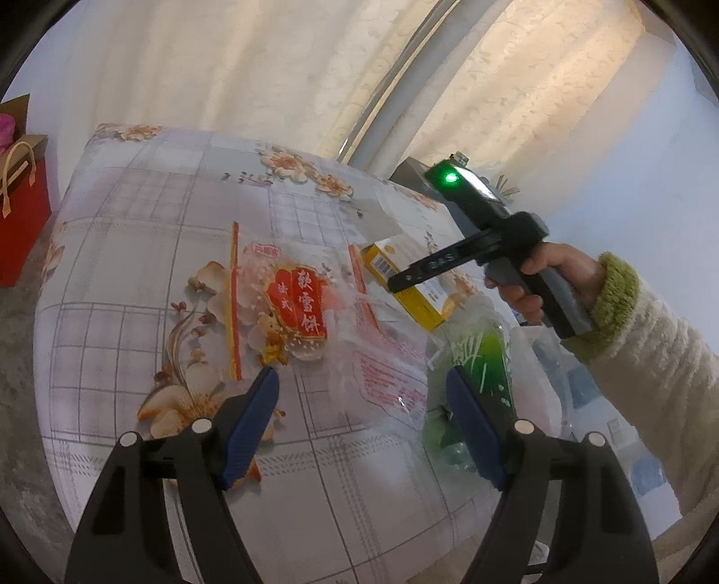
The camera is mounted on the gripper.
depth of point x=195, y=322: 178 millimetres
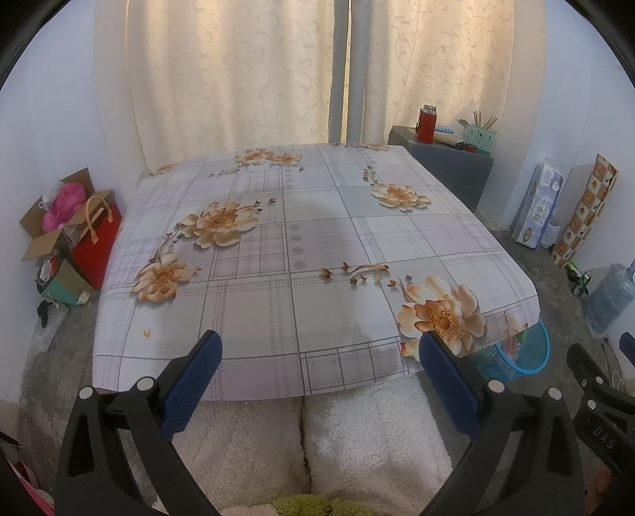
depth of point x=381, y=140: 1084 millimetres
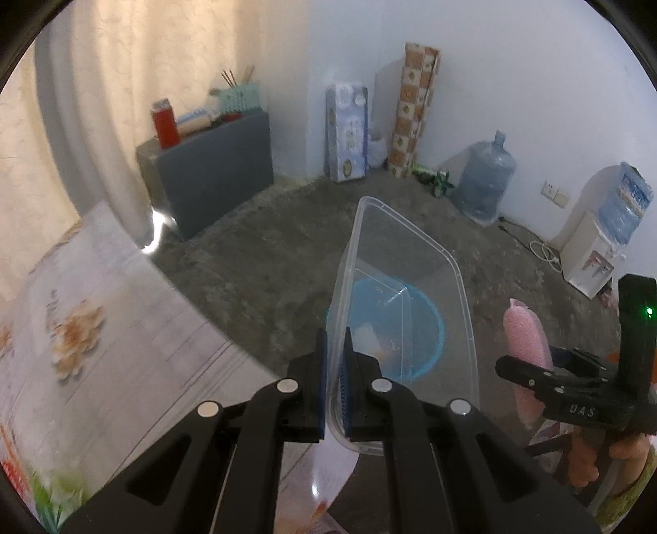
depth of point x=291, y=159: 1175 millimetres
